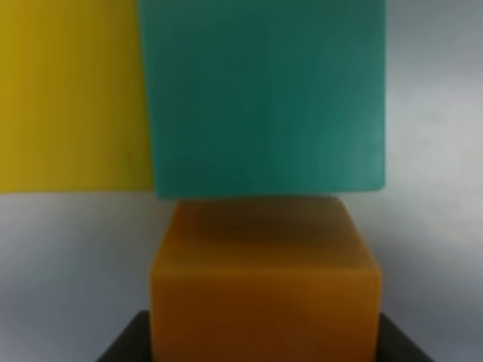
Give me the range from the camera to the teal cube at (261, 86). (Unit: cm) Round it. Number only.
9

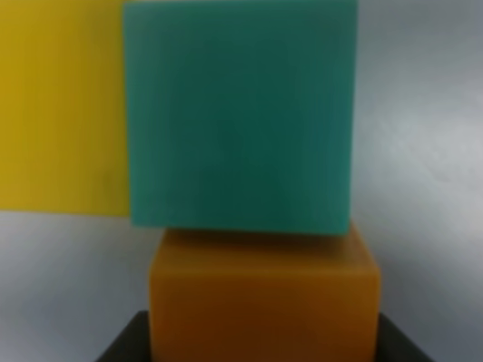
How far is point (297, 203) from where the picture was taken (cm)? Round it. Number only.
10

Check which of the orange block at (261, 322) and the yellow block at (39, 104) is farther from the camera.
yellow block

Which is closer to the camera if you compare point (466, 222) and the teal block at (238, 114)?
teal block at (238, 114)

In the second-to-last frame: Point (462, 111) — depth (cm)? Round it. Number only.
13

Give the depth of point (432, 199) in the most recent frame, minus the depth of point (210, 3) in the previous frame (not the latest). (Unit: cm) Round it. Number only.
4

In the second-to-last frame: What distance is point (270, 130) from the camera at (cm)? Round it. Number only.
10

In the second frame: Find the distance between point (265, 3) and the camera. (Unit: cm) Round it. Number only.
9

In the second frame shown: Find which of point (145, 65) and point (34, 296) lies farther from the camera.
point (34, 296)

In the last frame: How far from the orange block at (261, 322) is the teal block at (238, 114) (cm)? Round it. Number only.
4

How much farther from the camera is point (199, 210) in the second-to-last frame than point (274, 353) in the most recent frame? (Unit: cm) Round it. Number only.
3

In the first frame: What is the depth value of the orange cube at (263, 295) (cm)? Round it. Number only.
10

